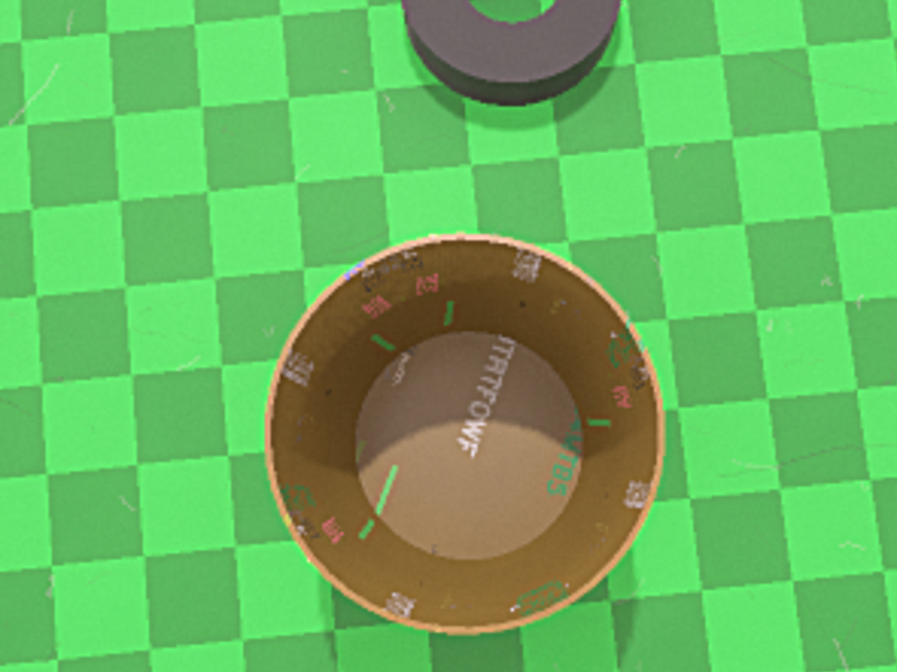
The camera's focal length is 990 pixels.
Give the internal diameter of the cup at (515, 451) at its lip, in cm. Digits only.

8.9

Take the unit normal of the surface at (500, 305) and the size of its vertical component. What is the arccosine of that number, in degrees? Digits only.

78

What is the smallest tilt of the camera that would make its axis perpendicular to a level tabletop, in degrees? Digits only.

9

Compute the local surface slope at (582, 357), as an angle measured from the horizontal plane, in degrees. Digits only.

79

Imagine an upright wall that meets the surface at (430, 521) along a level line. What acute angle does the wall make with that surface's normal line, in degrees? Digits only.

0

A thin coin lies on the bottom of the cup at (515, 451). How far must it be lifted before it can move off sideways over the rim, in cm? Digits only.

7.3

